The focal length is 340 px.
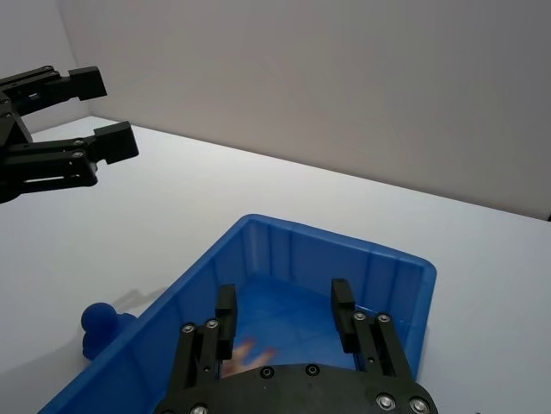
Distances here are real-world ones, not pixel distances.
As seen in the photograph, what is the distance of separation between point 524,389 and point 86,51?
0.906 meters

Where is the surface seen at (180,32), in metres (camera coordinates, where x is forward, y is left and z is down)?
(0.583, 0.163, -0.303)

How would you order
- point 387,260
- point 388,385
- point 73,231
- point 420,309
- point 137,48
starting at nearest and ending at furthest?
1. point 388,385
2. point 420,309
3. point 387,260
4. point 73,231
5. point 137,48

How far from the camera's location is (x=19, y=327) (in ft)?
1.079

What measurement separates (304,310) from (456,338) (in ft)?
0.446

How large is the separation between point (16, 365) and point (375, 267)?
325mm

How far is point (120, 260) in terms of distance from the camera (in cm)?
40.1

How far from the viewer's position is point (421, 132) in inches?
18.35

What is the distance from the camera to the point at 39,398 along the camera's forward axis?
27.0 cm

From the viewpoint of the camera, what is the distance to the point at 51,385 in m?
0.279

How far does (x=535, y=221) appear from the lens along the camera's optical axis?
0.430m

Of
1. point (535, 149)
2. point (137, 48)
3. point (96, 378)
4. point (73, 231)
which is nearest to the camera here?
point (96, 378)

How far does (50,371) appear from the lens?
0.950ft

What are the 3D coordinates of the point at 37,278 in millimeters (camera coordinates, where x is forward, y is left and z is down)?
(383, 270, 81)

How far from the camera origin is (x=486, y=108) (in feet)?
1.355

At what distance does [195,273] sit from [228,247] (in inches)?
1.78

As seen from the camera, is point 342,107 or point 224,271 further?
point 342,107

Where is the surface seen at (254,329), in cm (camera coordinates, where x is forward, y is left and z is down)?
(30.6, 1.8, 11.0)

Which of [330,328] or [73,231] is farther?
[73,231]

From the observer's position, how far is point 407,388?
104mm

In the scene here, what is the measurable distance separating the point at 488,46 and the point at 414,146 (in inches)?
5.68

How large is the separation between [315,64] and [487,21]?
0.214 meters

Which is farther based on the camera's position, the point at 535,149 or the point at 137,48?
the point at 137,48
